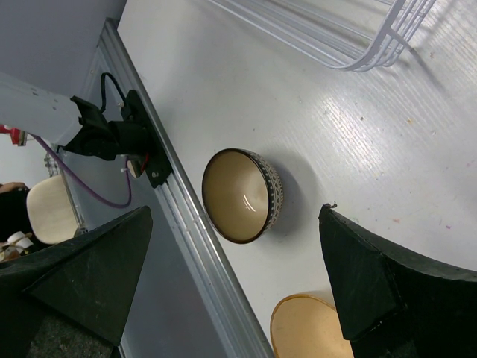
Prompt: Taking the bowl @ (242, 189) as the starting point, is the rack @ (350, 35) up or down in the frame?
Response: up

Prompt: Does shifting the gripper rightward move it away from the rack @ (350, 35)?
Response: no

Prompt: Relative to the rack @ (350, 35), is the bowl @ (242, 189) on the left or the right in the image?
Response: left

